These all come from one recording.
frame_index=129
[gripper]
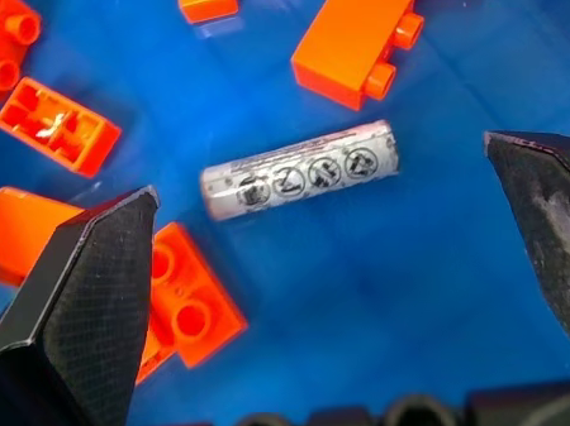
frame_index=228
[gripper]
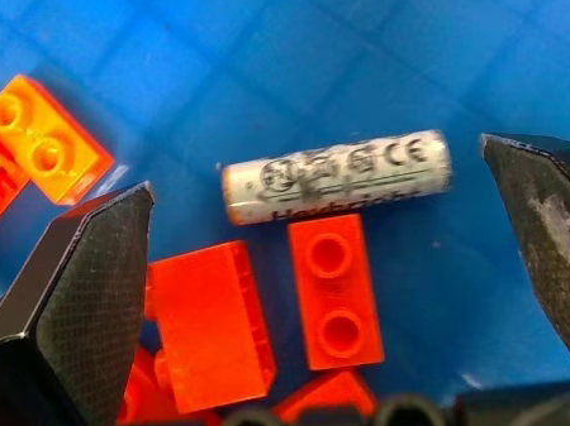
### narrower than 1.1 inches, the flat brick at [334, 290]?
yes

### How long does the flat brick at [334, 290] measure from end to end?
1.3 inches or so.

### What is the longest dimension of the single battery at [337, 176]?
Looks like 2.0 inches.

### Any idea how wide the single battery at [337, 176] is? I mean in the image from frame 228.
Best guess: 0.6 inches.

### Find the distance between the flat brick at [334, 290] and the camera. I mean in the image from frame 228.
That's 4.3 inches.

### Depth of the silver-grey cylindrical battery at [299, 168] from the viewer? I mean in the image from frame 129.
Somewhere near 4.9 inches.

